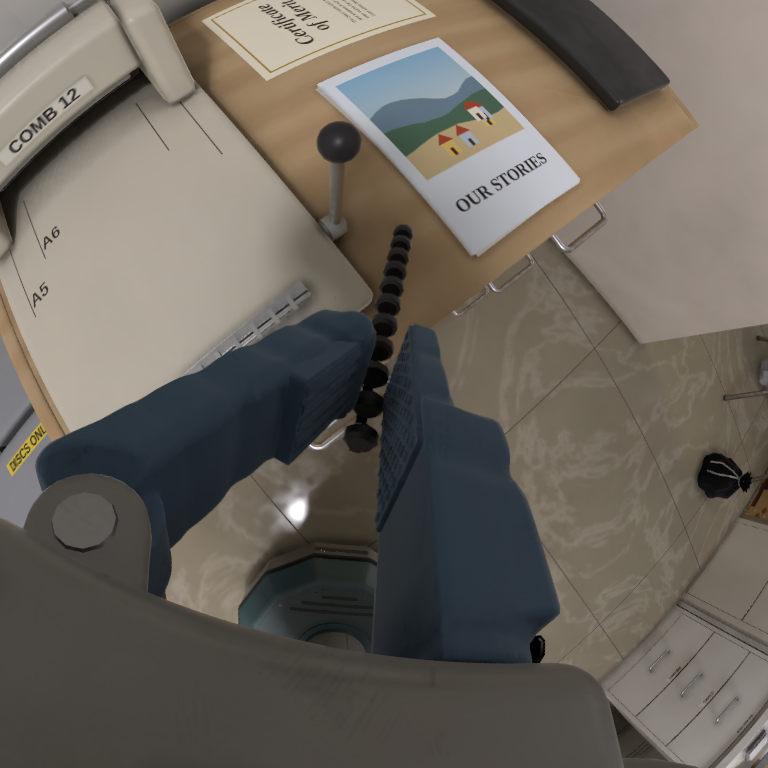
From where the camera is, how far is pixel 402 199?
286 mm

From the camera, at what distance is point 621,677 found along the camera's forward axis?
1124 mm

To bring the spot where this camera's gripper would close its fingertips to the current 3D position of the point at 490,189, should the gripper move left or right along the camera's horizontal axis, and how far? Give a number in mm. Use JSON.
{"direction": "right", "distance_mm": 85}

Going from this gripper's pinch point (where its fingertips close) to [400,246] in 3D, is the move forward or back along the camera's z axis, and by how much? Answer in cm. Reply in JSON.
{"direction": "forward", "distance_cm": 6.7}

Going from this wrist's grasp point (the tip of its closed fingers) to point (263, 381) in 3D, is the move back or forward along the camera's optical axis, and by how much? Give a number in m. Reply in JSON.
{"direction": "back", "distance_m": 0.063}

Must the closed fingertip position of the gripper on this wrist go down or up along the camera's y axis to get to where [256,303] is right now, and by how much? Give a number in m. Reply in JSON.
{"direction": "up", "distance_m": 0.044}

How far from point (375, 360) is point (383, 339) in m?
0.01

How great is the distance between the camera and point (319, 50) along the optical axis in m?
0.28

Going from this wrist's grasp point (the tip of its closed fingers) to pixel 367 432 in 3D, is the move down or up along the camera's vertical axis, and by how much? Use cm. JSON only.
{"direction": "down", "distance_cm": 2.4}

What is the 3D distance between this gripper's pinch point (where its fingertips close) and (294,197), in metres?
0.18

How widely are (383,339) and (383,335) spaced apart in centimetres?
1.5

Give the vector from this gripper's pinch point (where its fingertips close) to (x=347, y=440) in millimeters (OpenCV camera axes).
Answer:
(-16, 27, -17)

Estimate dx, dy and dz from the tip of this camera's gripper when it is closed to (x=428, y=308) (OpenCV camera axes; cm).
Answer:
(2.9, -4.7, 14.2)

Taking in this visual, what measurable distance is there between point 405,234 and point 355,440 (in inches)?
5.63

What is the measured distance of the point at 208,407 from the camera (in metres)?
0.07

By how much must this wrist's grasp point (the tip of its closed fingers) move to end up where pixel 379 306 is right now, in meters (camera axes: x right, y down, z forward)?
(-0.006, -0.026, 0.030)

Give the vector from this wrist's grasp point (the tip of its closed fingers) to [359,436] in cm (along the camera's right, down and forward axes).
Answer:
(-1.2, 2.5, -1.9)

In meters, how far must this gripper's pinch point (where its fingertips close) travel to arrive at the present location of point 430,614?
0.10

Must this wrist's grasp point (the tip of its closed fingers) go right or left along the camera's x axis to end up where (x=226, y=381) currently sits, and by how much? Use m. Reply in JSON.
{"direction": "left", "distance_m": 0.036}

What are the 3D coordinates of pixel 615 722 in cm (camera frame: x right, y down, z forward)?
(115.0, 168.2, 120.3)
